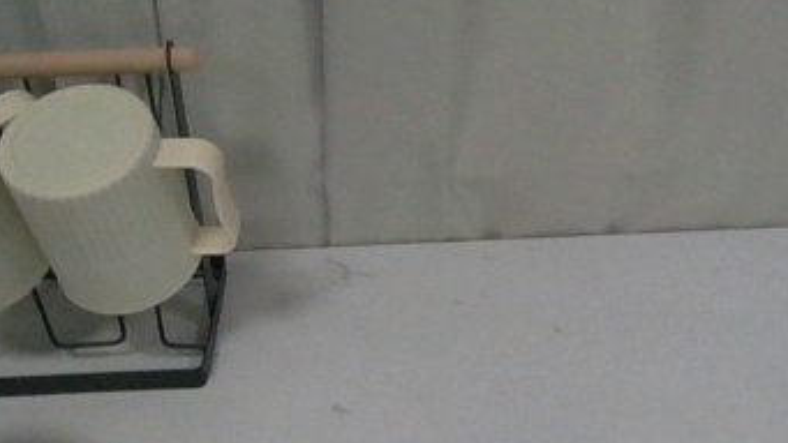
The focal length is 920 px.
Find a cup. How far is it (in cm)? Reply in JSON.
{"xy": [93, 176], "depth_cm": 42.2}
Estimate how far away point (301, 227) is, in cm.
63.8
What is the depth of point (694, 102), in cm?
59.1
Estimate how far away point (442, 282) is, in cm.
61.2
